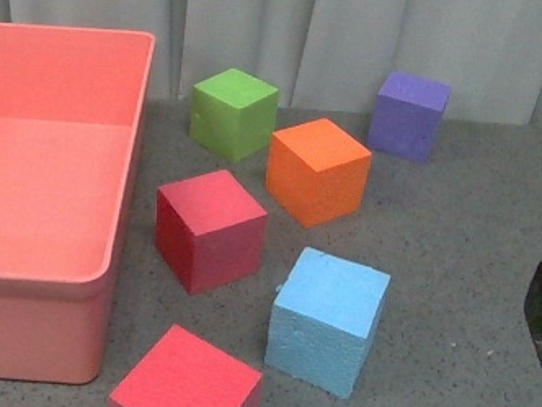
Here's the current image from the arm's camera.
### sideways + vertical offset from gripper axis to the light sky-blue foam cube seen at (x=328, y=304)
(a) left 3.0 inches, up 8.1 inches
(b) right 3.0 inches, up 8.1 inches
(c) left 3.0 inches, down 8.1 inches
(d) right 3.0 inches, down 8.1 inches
(d)

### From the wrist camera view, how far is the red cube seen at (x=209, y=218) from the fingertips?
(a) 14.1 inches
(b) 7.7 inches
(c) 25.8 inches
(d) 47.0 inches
(a)

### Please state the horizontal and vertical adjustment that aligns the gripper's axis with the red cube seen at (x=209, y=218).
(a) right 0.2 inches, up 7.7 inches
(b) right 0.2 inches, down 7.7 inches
(b)

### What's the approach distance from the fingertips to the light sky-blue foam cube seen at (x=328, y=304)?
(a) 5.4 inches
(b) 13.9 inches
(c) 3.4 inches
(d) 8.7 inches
(d)

